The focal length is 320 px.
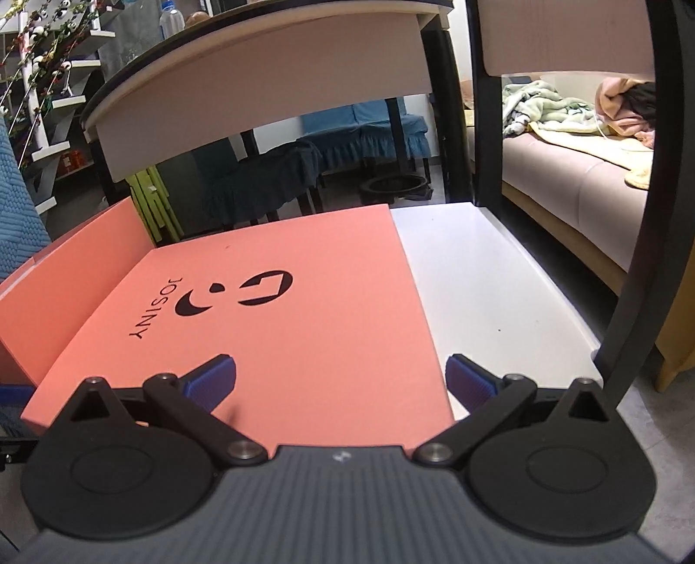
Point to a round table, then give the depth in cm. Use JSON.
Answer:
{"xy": [278, 73], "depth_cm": 44.5}

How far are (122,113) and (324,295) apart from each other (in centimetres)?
59.4

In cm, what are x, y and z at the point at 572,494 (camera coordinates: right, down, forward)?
(4.0, 3.7, 3.5)

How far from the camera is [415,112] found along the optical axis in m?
1.70

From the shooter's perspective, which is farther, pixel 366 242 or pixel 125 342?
pixel 366 242

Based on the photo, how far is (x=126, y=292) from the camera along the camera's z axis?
31.1cm

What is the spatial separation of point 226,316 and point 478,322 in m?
0.19

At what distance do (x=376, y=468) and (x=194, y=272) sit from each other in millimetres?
310

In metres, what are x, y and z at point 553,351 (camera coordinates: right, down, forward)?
(0.145, 0.048, 0.182)

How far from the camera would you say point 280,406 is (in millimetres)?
154

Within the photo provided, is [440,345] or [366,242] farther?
[366,242]

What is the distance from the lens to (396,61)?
1.451 ft

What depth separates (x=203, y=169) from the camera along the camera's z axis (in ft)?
3.83

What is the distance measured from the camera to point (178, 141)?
0.52 meters

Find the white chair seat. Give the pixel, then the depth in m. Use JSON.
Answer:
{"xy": [491, 286], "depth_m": 0.258}

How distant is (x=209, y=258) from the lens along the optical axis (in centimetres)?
33.5

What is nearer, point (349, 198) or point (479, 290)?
point (479, 290)

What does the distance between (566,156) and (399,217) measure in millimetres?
638

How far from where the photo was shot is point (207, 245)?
1.223 ft
